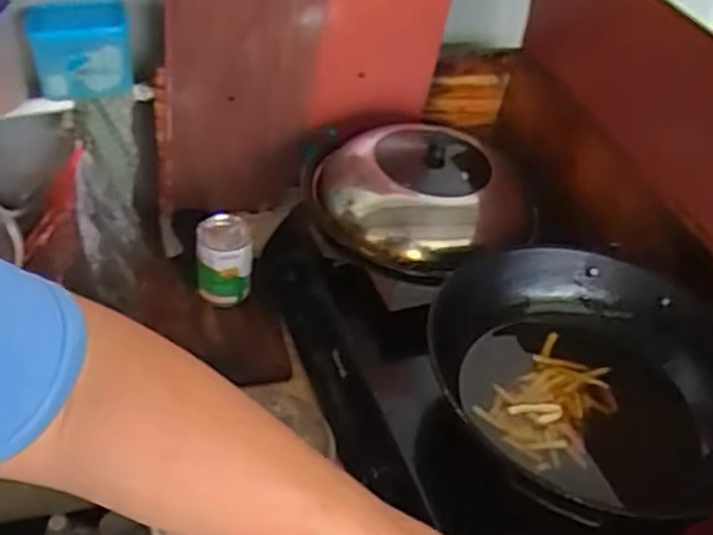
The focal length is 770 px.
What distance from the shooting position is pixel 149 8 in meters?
1.055

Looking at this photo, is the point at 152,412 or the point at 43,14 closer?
the point at 152,412

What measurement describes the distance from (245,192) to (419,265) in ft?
1.333

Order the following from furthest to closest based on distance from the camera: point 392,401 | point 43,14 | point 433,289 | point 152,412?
point 43,14 → point 392,401 → point 433,289 → point 152,412

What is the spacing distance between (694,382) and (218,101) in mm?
730

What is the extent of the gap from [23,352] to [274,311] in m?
0.726

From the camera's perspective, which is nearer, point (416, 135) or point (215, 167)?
point (416, 135)

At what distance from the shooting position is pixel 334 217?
1021 millimetres

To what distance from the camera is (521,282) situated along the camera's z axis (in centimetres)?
87.8

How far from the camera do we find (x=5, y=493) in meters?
1.318

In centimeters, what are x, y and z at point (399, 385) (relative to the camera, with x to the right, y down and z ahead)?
(5.4, 15.0, 97.8)

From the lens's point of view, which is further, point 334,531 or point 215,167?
point 215,167

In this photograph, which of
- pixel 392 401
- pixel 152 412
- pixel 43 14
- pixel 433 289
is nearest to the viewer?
pixel 152 412

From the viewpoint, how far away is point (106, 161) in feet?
3.716

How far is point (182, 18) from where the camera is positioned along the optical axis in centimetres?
104.0

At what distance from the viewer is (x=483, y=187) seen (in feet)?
3.214

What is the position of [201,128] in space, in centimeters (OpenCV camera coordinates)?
(-23.9, -21.5, 117.2)

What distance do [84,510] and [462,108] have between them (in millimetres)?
963

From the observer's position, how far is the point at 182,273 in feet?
3.564

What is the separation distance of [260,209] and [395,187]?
0.304 metres

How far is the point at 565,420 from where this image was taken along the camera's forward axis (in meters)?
0.783

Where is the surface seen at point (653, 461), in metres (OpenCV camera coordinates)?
(0.332, 0.217, 0.876)

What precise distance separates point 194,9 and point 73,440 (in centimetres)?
76.6
